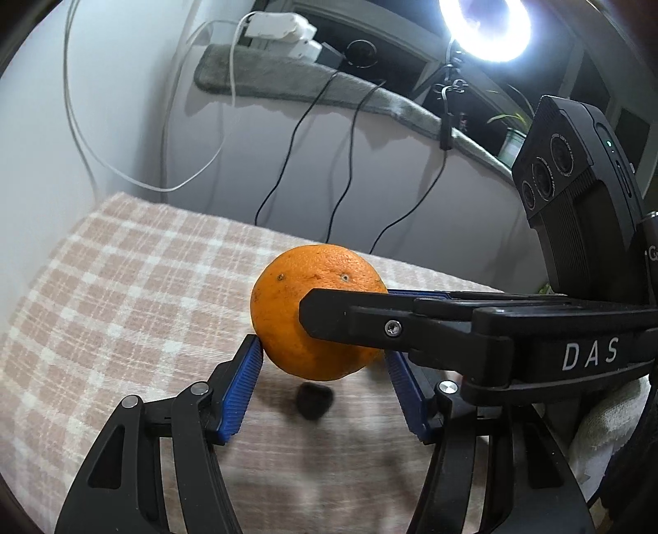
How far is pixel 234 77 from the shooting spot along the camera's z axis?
0.270 meters

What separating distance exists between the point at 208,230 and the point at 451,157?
421mm

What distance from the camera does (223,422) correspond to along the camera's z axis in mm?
64

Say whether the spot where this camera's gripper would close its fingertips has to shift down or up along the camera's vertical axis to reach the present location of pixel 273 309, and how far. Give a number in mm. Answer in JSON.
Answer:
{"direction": "up", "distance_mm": 19}

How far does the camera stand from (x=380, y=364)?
0.196 metres

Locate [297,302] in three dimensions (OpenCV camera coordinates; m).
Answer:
(-0.011, 0.012, 0.104)

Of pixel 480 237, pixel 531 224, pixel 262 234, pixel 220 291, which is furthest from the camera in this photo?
pixel 480 237

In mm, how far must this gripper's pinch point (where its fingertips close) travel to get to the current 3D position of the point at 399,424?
101

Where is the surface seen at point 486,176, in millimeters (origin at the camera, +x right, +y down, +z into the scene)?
(332, -198, 411)

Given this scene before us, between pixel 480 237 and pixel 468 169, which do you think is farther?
pixel 480 237

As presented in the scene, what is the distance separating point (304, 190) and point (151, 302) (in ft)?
1.102

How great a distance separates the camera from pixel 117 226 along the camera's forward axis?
0.615 feet

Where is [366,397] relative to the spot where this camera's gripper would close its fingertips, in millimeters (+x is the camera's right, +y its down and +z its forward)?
(31, 58, 39)

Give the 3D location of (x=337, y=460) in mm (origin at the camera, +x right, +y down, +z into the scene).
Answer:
(8, 119, 128)

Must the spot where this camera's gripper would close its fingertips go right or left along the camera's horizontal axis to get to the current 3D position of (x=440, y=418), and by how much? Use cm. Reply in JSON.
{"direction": "right", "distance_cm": 3.7}

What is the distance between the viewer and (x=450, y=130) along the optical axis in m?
0.332

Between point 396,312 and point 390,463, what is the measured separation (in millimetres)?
136

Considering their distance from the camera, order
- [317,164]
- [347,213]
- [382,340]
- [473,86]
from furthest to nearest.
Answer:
[473,86] > [347,213] > [317,164] > [382,340]

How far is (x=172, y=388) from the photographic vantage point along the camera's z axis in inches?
4.88

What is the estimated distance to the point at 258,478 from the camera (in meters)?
0.104

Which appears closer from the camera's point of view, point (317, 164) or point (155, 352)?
point (155, 352)

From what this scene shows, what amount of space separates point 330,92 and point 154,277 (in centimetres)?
33.9

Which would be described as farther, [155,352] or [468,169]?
[468,169]

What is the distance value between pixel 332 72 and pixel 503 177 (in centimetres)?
39.9

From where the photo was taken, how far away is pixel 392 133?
361 mm

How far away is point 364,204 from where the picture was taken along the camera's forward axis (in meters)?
0.457

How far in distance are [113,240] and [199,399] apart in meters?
0.206
